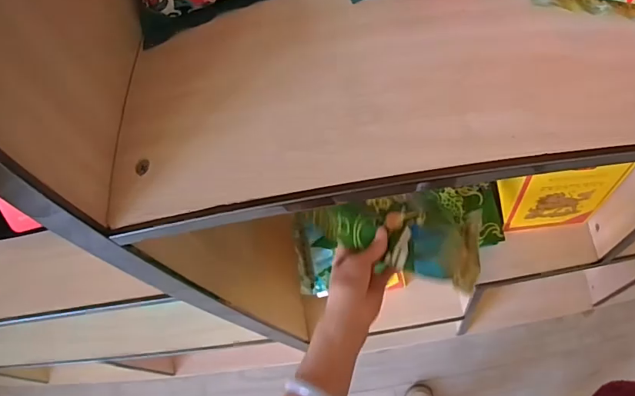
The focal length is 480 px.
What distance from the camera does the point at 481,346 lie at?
1.317 meters

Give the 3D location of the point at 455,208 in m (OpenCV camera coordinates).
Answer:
(0.209, 0.016, 0.698)

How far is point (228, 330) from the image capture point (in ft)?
3.396

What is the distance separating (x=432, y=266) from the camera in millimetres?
512

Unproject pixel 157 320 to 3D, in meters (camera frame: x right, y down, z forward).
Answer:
(-0.391, 0.265, 1.044)

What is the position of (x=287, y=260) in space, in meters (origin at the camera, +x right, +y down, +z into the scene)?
(-0.051, 0.098, 0.770)

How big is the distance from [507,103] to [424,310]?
844 mm

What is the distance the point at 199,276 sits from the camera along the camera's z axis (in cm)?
58.8

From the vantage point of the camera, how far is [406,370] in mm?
1309

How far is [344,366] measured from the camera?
0.470 metres

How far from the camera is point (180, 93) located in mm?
417

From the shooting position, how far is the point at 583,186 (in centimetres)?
55.8

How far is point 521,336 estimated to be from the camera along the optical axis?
1.328 m
